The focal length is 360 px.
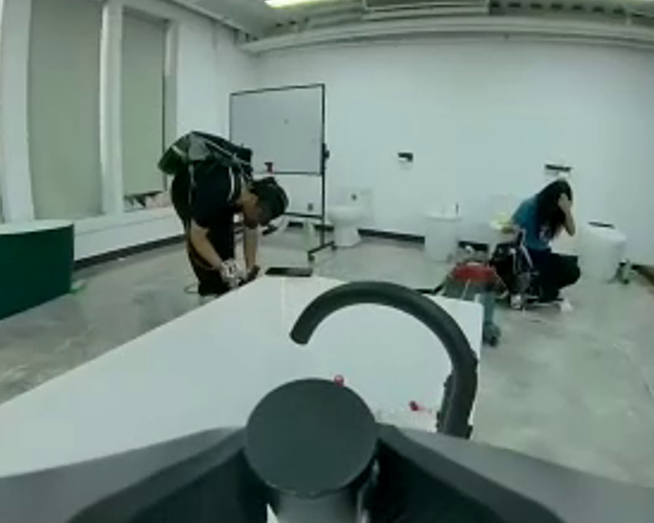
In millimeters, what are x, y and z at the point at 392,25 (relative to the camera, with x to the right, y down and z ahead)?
(756, -2730, 3687)

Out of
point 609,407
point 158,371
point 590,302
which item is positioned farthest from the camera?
point 590,302

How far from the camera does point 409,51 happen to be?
4.06 meters

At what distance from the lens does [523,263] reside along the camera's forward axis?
8.465 feet

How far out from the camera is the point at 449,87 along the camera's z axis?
13.076 feet

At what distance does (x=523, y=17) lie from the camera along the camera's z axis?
10.332 feet

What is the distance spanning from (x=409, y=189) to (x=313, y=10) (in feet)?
8.60

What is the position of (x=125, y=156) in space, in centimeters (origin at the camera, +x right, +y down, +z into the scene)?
(-223.4, -115.3, 362.0)

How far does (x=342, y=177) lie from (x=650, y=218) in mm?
3913

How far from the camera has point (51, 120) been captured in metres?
2.73

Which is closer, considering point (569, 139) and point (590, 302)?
point (590, 302)

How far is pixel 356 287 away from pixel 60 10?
4004 millimetres

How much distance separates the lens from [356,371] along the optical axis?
111.3 centimetres

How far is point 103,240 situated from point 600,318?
14.870ft

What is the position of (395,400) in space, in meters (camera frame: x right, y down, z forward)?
(0.214, 0.438, 1.094)

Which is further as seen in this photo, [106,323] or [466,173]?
[466,173]

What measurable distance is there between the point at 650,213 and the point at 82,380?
16.780ft

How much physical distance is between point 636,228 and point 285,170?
164.37 inches

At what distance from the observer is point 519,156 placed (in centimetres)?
386.6

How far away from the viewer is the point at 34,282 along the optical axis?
7.289ft

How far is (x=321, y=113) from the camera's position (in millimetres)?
3595

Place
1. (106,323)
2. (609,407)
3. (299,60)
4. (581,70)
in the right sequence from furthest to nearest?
(299,60) → (581,70) → (106,323) → (609,407)

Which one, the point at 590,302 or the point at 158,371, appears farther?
the point at 590,302
